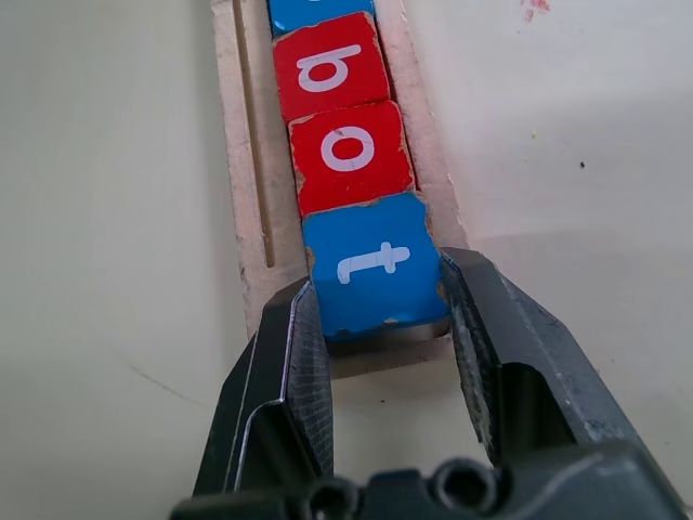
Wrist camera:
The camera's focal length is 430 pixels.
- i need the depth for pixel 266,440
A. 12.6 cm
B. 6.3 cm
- B
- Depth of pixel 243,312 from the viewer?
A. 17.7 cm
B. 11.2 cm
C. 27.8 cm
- B
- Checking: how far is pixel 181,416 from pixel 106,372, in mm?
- 24 mm
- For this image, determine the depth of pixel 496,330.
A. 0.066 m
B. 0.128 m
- A
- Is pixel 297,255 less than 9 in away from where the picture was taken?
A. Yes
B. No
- A
